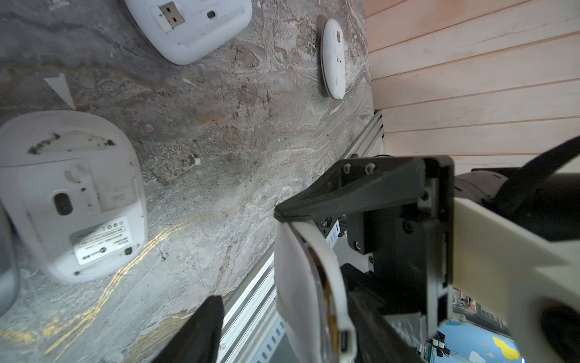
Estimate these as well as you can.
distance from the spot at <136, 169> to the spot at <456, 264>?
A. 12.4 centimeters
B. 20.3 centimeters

B

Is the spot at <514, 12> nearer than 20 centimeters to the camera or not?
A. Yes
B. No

B

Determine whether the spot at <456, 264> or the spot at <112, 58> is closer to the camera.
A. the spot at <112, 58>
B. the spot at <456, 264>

B

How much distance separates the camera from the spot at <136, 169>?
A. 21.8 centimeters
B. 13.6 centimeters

B

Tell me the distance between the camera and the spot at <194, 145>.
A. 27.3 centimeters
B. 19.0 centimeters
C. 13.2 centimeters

B

